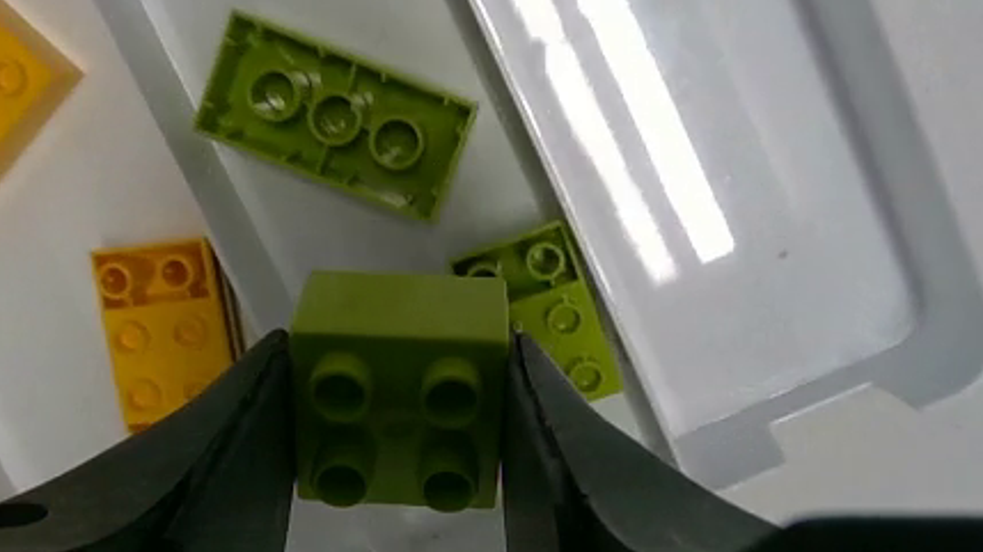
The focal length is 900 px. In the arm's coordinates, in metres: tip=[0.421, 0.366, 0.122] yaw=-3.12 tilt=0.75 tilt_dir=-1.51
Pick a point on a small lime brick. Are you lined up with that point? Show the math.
Small lime brick: pixel (402, 376)
Going straight down, the gripper lands at: (402, 351)
Offset right in the picture ≈ 0.001 m
Offset up in the picture ≈ 0.000 m
Picture right, in the arm's axes = (cos(yaw), sin(yaw)) = (cos(-3.12), sin(-3.12)) = (-1.000, -0.022)
Picture up, in the arm's axes = (-sin(yaw), cos(yaw)) = (0.022, -1.000)
Move = offset right × picture right + offset up × picture up = 0.001 × (-1.000, -0.022) + 0.000 × (0.022, -1.000) = (-0.001, 0.000) m
New position = tip + move = (0.421, 0.366) + (-0.001, 0.000) = (0.420, 0.366) m
Length of the move = √((-0.001)² + 0.000²) = 0.001 m
Lined up (within 0.02 m)? 0.001 < 0.02, so yes
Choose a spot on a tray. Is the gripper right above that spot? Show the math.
Tray: pixel (807, 145)
Going straight down, the gripper lands at: (402, 351)
Offset right in the picture ≈ 0.099 m
Offset up in the picture ≈ 0.034 m
Picture right, in the arm's axes = (cos(yaw), sin(yaw)) = (cos(-3.12), sin(-3.12)) = (-1.000, -0.022)
Picture up, in the arm's axes = (-sin(yaw), cos(yaw)) = (0.022, -1.000)
Move = offset right × picture right + offset up × picture up = 0.099 × (-1.000, -0.022) + 0.034 × (0.022, -1.000) = (-0.098, -0.036) m
New position = tip + move = (0.421, 0.366) + (-0.098, -0.036) = (0.323, 0.330) m
Length of the move = √((-0.098)² + (-0.036)²) = 0.104 m
Lined up (within 0.02 m)? 0.104 ≥ 0.02, so no
